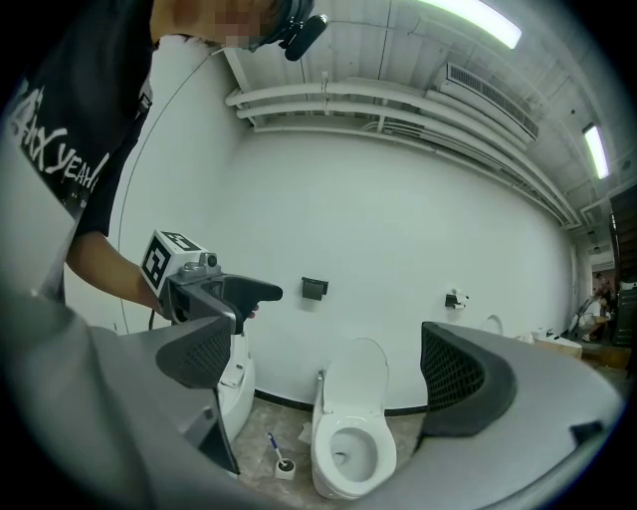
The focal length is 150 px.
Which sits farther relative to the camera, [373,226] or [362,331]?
[373,226]

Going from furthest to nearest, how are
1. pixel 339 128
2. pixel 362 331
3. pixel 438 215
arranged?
pixel 339 128
pixel 438 215
pixel 362 331

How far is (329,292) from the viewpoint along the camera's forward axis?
1103mm

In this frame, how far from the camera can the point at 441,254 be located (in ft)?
3.555

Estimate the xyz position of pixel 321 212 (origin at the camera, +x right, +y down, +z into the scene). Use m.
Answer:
(0.018, -0.300, 1.262)

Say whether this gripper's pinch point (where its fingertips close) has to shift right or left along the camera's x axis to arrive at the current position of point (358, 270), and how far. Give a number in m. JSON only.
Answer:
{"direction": "right", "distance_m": 0.305}

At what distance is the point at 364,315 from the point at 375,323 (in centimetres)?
10.6

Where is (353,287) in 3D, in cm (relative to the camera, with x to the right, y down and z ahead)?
(25.6, 29.9, 109.5)

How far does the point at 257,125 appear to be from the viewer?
1.463 meters

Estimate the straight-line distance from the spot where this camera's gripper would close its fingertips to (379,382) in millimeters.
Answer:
946

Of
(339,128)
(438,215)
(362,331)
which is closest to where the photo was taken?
(362,331)

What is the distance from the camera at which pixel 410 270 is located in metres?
1.082

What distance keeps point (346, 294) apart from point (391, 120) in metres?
1.778

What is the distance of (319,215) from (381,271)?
67.8 cm

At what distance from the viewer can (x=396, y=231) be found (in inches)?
45.97

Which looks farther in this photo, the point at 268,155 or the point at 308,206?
the point at 268,155

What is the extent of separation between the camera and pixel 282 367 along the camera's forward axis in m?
0.994

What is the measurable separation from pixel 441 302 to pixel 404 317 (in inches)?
14.02

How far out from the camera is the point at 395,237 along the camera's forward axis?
45.49 inches

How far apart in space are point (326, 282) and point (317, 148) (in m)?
1.377

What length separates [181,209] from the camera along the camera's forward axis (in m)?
1.037

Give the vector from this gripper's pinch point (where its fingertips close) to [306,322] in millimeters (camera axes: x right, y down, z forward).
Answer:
(-98, 512, 959)

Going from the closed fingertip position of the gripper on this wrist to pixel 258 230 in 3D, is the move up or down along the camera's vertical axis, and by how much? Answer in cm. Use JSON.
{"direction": "up", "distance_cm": 20.6}

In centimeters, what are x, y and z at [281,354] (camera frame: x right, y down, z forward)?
(-30.6, 84.1, 102.1)

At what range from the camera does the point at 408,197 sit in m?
1.232

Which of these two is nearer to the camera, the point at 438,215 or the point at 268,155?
the point at 438,215

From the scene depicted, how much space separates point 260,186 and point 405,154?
1.585 meters
